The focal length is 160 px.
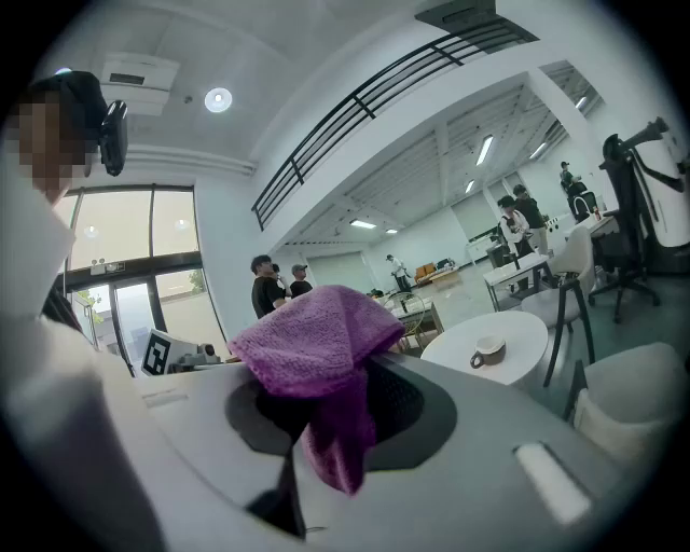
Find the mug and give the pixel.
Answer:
[487,350]

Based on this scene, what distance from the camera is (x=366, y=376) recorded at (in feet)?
0.310

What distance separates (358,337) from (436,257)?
5.223 m

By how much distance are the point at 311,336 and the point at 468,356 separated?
21.12 inches

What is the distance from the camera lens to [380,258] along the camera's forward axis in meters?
4.929

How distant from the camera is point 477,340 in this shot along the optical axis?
1.402 feet

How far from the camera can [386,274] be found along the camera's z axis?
483.7 centimetres

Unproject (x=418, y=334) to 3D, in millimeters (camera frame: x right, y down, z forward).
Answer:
(918, 842, 1885)

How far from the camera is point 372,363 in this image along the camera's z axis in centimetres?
9.4

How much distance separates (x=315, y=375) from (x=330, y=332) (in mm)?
28

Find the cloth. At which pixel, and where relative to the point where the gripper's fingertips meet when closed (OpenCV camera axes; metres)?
(325,357), offset (-0.006, 0.002, -0.014)

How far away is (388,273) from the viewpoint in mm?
4826

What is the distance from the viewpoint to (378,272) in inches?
192.43

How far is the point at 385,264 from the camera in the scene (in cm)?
486.8

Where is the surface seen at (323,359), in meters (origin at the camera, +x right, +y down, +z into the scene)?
(-0.014, 0.055, 0.091)
